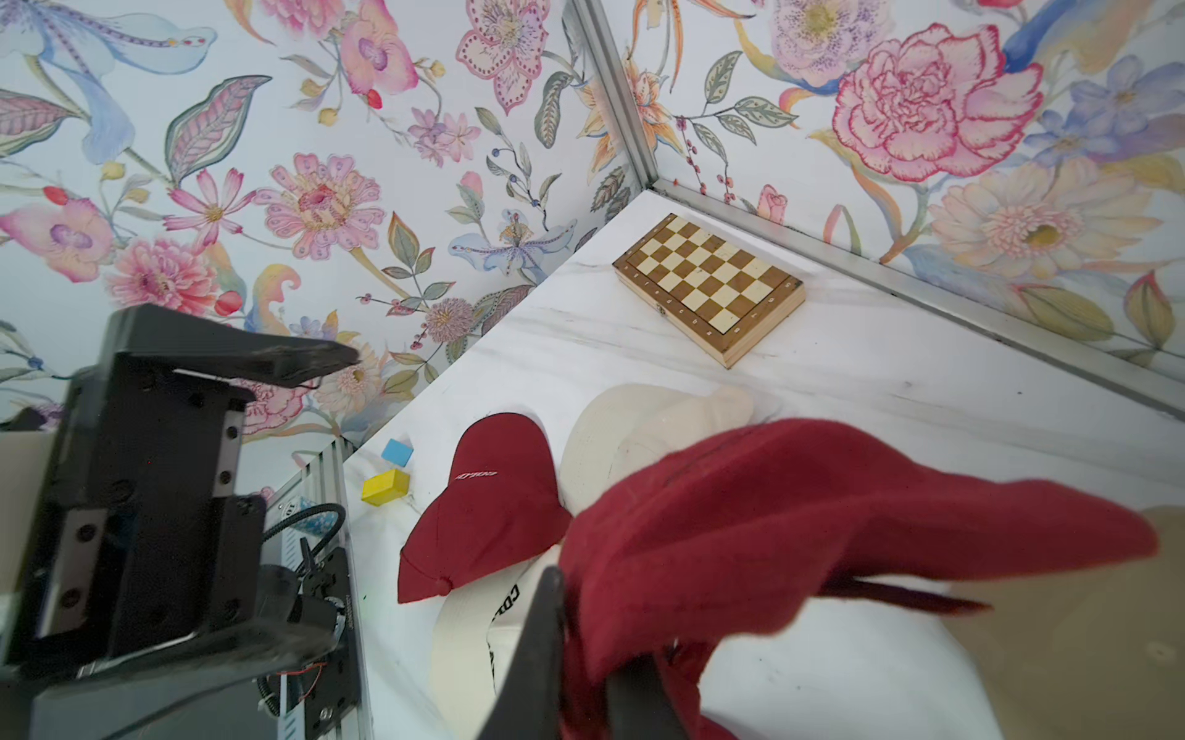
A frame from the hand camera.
the chessboard @ (726,296) - width:
12.6 cm
range the blue block @ (397,453) to the dark red cap @ (495,517):
30.2 cm
